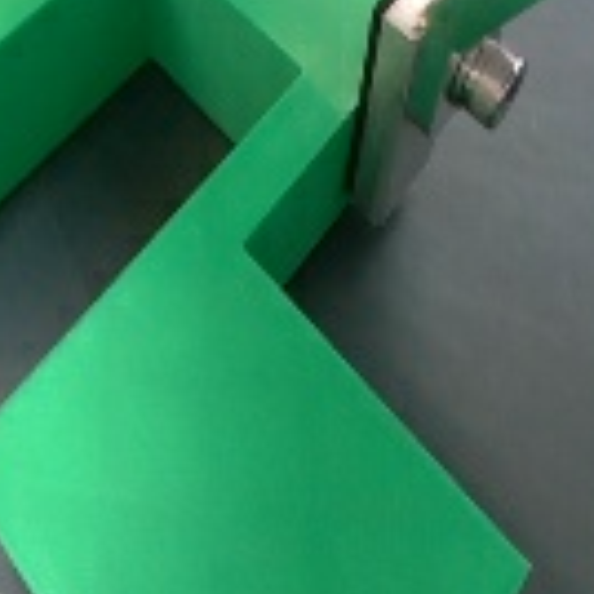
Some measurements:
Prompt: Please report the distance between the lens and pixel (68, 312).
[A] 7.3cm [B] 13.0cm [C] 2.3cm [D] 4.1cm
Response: [B] 13.0cm

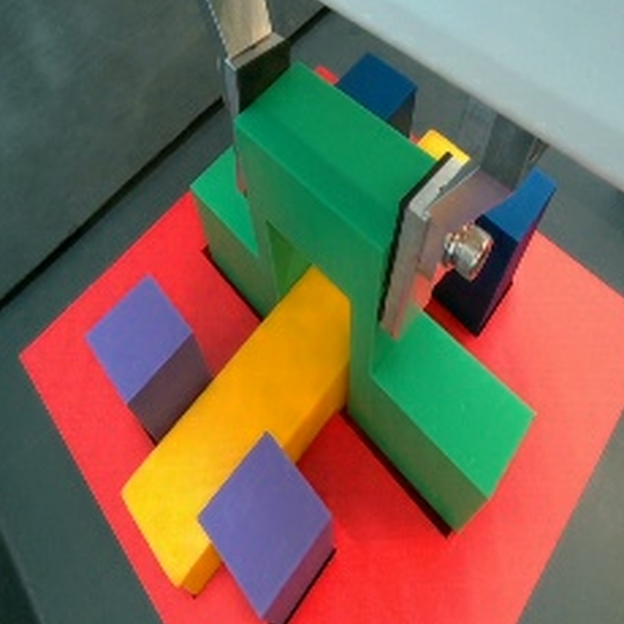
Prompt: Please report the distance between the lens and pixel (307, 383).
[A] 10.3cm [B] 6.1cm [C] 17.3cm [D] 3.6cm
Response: [C] 17.3cm

